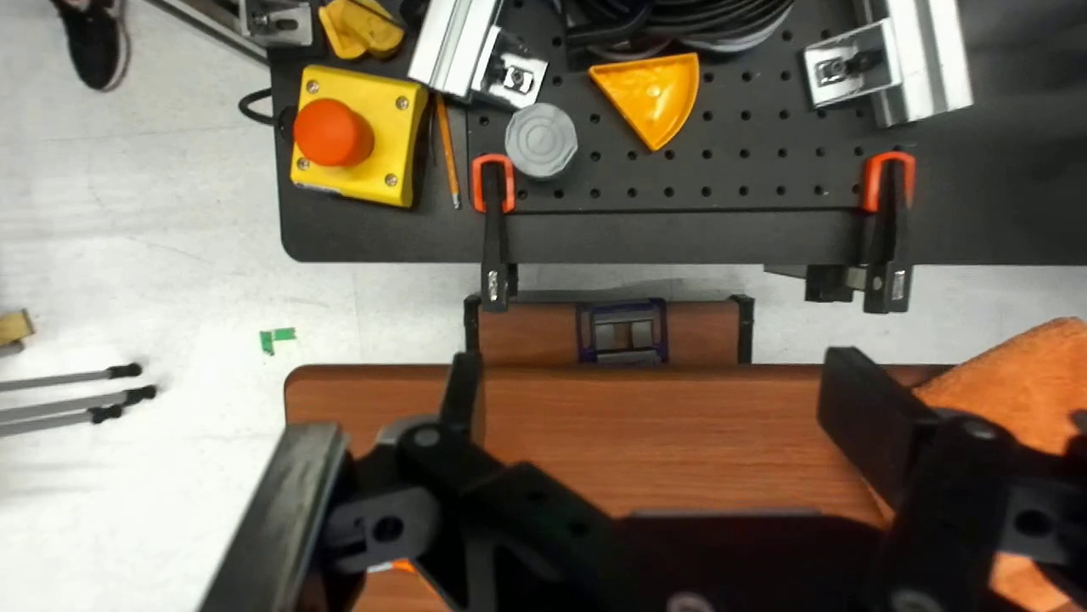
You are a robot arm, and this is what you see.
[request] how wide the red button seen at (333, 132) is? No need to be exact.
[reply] Approx. 4 centimetres
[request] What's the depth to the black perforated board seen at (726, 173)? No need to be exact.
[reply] Approx. 43 centimetres
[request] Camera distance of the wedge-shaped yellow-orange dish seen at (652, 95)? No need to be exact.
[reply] Approx. 42 centimetres
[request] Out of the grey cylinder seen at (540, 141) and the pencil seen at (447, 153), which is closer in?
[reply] The grey cylinder
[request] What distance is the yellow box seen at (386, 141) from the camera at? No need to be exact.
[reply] Approx. 38 centimetres
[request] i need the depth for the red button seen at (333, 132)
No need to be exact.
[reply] Approx. 34 centimetres
